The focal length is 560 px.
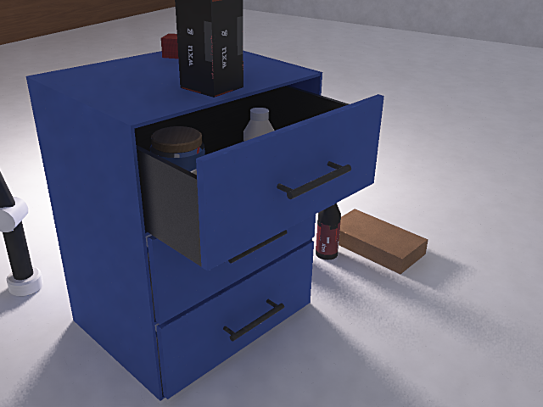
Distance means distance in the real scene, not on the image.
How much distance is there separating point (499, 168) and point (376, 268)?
0.774 metres

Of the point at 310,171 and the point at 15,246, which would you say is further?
the point at 15,246

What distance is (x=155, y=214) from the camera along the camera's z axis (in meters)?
0.788

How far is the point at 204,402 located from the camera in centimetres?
97.7

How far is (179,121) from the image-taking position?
3.292 feet

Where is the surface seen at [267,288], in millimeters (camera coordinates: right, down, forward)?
(-7, 162, 1073)

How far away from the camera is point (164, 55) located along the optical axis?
3.412ft

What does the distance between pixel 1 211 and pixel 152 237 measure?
473mm

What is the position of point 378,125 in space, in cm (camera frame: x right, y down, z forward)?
(17.6, -12.7, 91.8)

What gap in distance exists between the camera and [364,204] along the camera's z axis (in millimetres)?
1614

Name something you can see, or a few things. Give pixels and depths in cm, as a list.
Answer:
- bottle (328, 232): 132.7 cm
- box (381, 241): 135.9 cm

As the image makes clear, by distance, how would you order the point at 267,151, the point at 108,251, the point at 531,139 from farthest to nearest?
1. the point at 531,139
2. the point at 108,251
3. the point at 267,151

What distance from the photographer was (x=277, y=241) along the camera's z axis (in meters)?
1.041

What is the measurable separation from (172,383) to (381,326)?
0.440 meters

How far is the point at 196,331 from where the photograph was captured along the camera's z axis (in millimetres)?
964

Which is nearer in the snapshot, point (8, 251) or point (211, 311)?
point (211, 311)

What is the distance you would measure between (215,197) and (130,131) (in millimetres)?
150

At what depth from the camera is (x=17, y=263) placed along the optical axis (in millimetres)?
1198
